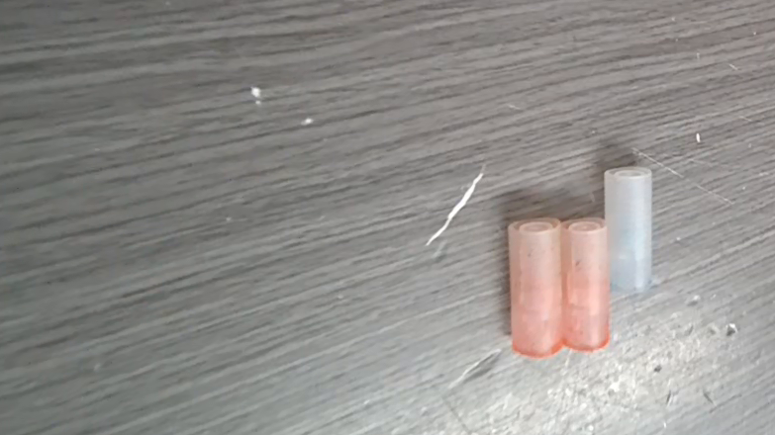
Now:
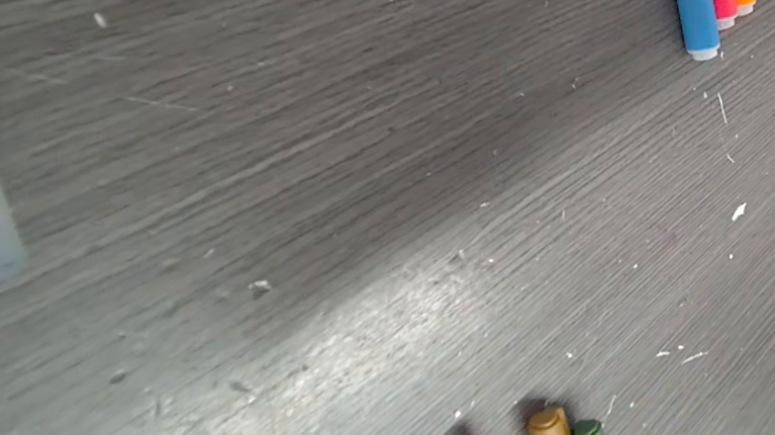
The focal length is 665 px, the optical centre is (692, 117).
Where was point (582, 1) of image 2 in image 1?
out of view
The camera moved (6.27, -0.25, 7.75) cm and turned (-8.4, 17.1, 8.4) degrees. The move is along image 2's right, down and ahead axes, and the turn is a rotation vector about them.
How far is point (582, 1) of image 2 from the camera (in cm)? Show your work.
Match in image 1: out of view, so can't triangulate
Depth ≈ 25.5 cm
